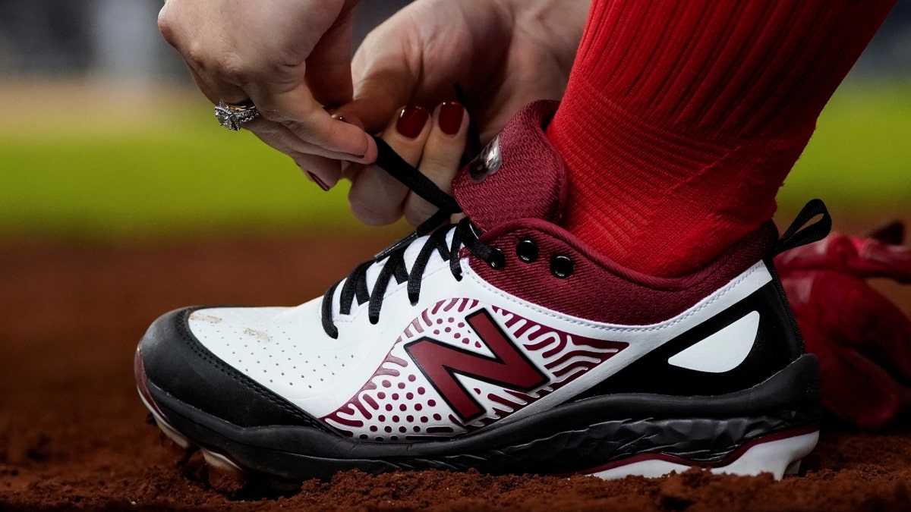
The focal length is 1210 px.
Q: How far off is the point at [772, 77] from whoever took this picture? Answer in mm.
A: About 454 mm.
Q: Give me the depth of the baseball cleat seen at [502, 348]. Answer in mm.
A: About 492 mm.
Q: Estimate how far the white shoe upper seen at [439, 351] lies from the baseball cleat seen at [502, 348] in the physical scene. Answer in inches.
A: About 1.1 in.
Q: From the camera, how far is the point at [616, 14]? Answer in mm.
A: About 475 mm.
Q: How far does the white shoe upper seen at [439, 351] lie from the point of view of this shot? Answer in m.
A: About 0.499 m.
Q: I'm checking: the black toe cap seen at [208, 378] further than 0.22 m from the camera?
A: Yes.
